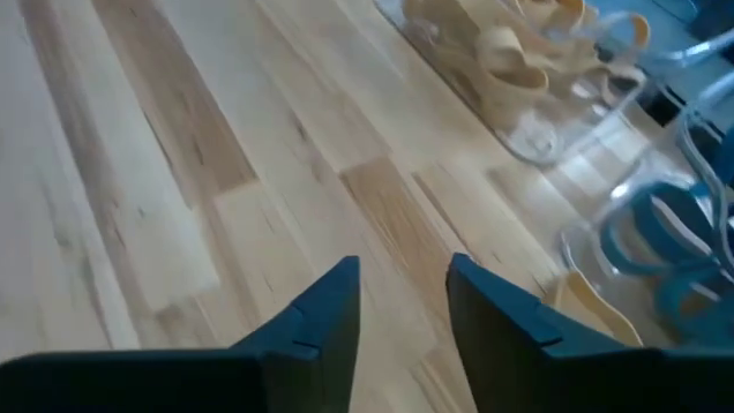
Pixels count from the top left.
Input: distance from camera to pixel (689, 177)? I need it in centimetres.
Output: Around 28.6 cm.
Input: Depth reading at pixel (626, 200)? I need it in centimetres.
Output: Around 26.2 cm.
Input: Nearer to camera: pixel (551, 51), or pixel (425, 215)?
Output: Pixel (425, 215).
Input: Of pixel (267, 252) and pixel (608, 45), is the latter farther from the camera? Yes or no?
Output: Yes.
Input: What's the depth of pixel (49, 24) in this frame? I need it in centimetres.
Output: Around 26.5 cm.
